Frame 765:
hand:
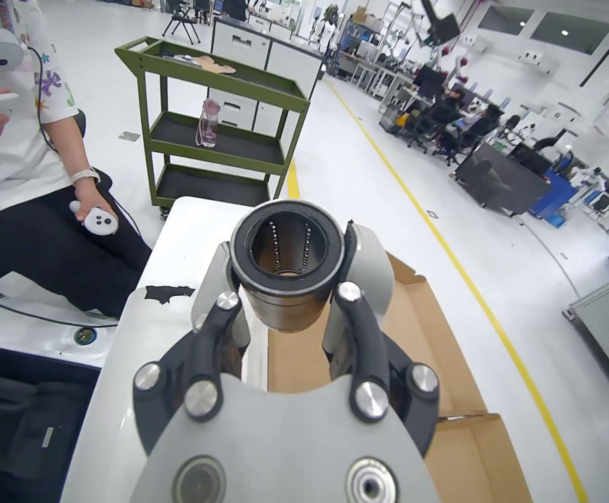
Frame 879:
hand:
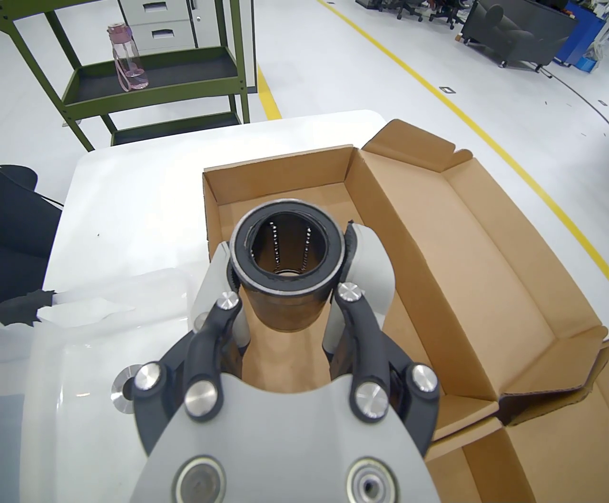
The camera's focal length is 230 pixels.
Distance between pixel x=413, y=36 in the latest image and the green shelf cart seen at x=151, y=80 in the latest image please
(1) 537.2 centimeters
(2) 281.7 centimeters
(2)
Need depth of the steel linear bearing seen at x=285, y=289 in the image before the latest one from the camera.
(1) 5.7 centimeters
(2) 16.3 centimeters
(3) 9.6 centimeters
(3)
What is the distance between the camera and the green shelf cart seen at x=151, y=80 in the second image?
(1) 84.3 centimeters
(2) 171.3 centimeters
(1)
